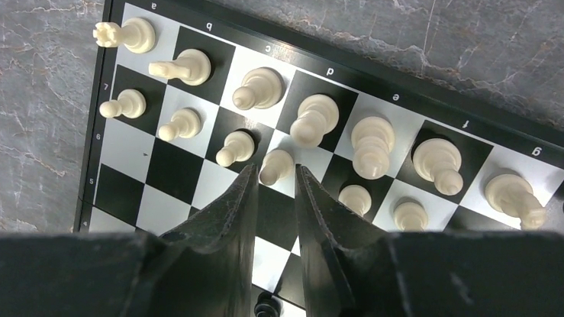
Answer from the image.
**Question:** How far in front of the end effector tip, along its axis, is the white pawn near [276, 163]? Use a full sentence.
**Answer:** Ignoring sideways offset, the white pawn near [276, 163] is ahead of the fingertips along the approach axis by 0.010 m.

